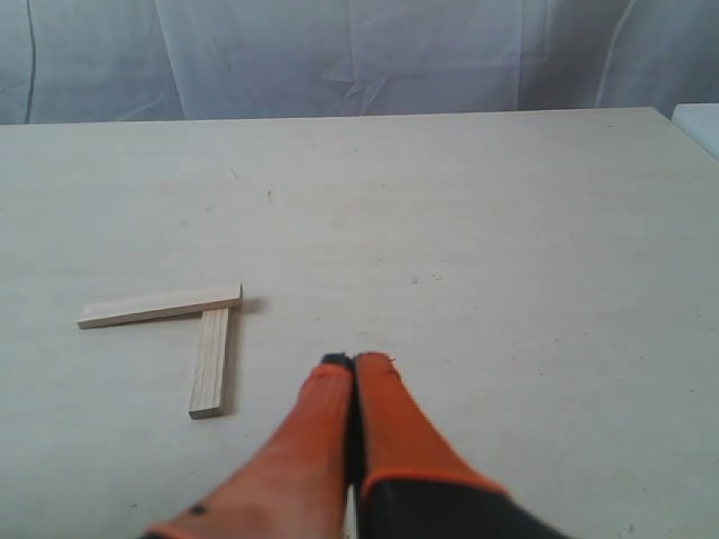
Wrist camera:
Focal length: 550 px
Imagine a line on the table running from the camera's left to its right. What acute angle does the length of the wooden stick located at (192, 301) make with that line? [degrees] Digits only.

5

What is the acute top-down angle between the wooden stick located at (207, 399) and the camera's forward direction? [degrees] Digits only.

7

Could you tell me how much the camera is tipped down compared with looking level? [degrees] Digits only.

39

